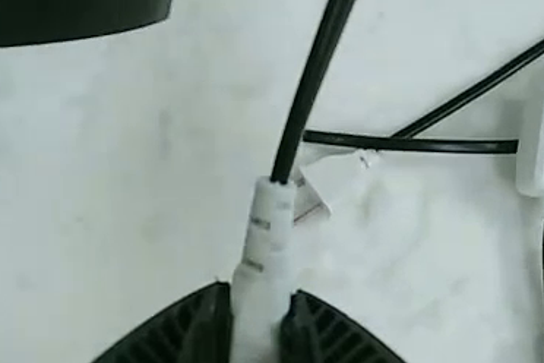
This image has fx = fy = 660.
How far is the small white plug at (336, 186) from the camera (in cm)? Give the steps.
Real size ≈ 2.1 cm
Endpoints: (328, 157), (341, 204)
Size in the image = √((341 − 328)² + (204 − 157)²) = 49 px
Depth = focal length × real size / size in the image = 660 × 2.1 / 49 = 28.3 cm
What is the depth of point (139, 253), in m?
0.278
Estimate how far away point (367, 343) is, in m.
0.115
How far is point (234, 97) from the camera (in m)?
0.297
